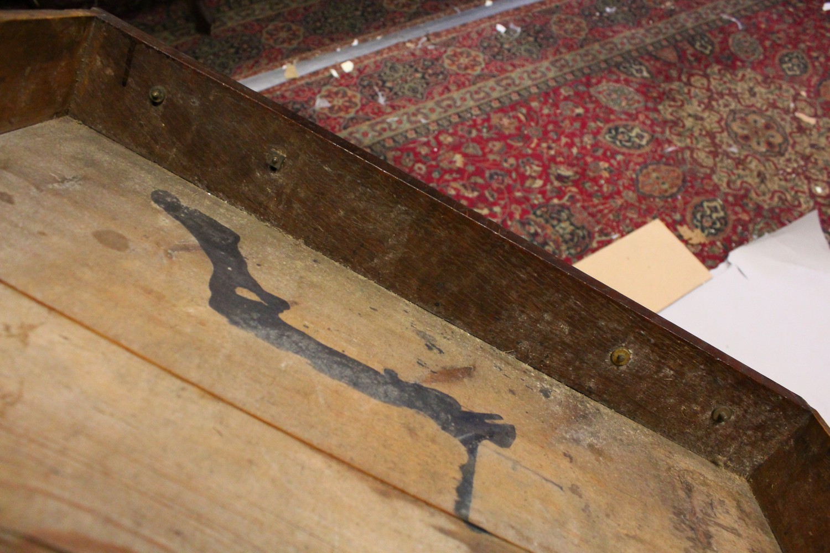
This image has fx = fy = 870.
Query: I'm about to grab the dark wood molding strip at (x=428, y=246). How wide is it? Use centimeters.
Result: 8.7 centimeters
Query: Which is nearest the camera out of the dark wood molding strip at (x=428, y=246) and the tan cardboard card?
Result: the dark wood molding strip
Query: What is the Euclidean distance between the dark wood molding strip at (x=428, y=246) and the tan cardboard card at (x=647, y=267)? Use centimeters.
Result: 70.2 centimeters
